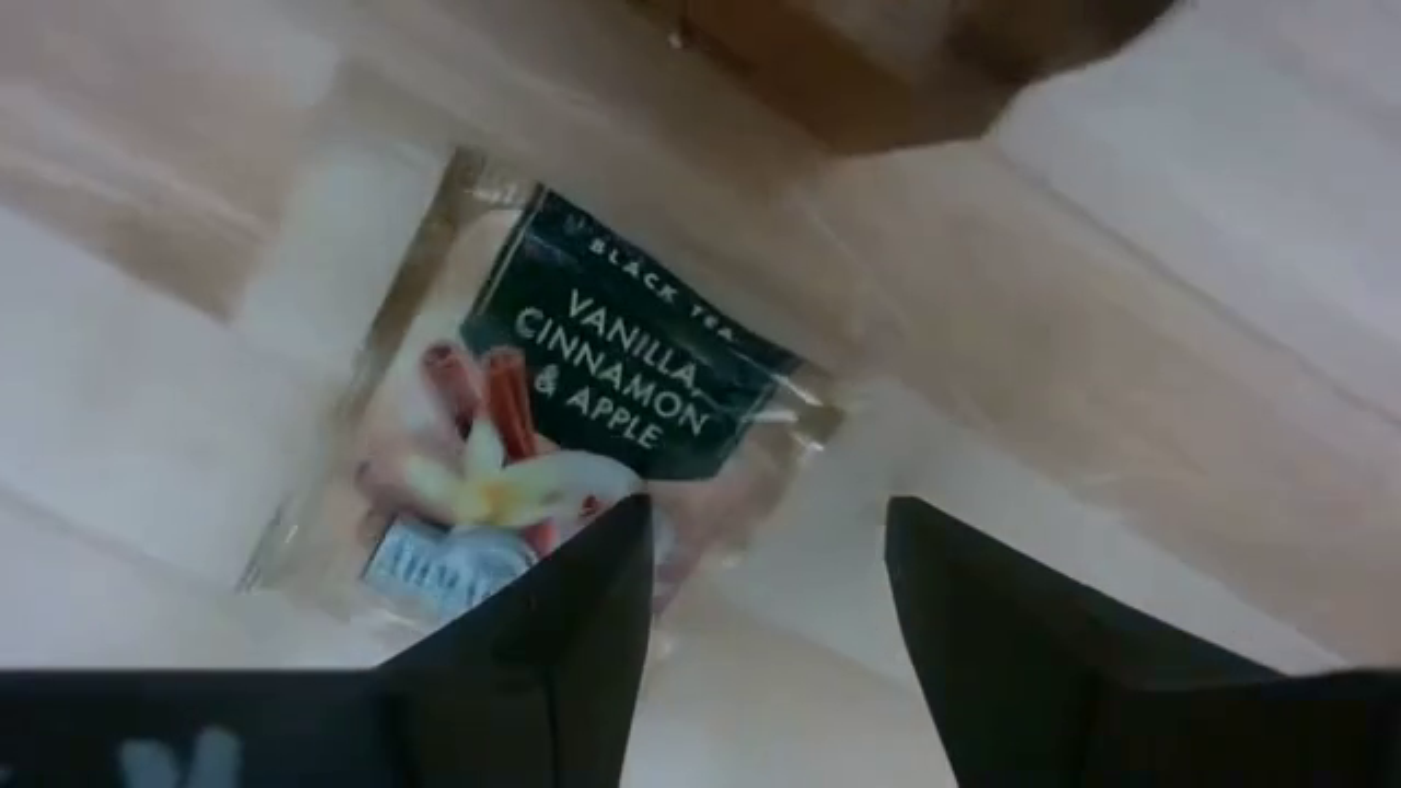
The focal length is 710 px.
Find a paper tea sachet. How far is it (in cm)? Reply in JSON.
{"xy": [565, 386], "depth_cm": 9.9}
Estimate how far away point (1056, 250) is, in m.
0.10
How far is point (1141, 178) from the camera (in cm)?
9.8
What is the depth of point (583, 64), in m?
0.10
